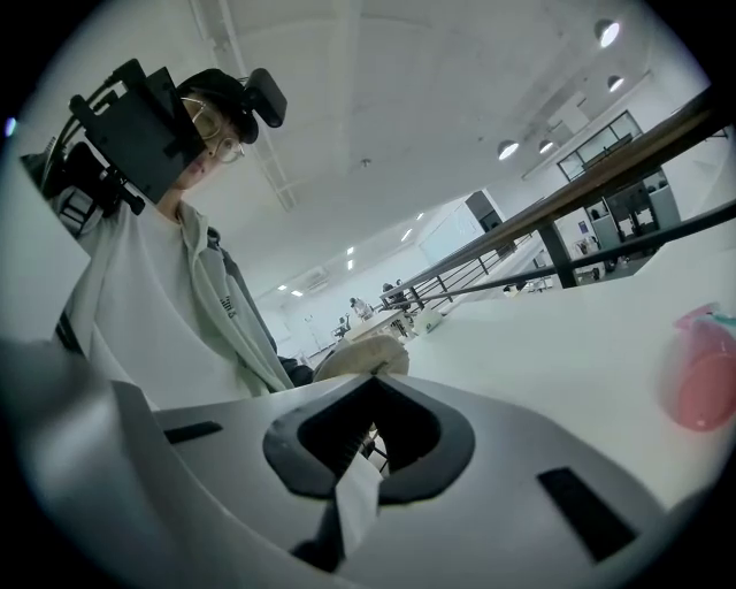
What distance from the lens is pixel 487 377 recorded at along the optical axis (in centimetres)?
32.4

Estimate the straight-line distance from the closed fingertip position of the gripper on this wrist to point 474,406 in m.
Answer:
0.070

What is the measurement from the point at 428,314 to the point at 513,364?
0.533 metres

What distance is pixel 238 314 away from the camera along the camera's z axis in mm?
260

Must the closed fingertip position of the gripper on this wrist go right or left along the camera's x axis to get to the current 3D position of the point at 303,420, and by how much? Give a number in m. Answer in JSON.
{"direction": "left", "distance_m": 0.019}

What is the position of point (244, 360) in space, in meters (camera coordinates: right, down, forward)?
(-0.183, 0.105, 0.212)

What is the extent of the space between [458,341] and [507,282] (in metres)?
0.447

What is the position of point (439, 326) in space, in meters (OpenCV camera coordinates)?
(0.353, 0.187, 0.827)

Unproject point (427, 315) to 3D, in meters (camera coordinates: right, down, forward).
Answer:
(0.286, 0.133, 0.831)

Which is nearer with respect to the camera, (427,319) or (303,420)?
(303,420)

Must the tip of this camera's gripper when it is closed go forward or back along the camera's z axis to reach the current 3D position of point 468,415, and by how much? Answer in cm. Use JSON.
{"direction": "back", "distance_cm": 5.2}

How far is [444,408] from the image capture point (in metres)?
0.062

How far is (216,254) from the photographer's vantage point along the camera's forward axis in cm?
25.7

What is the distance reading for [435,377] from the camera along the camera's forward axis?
0.450 meters

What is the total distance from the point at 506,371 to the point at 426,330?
50.0 centimetres

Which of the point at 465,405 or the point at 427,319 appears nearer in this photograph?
the point at 465,405

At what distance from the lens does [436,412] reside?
6.0cm

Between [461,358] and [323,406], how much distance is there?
51.6 cm

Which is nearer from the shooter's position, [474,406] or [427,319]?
[474,406]

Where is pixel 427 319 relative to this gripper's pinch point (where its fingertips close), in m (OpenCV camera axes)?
(0.290, 0.095, 0.713)

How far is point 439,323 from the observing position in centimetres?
86.2

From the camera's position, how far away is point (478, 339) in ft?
1.618

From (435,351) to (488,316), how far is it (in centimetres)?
25.0

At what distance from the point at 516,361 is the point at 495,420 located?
394mm

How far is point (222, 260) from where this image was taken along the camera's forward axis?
26.9 cm
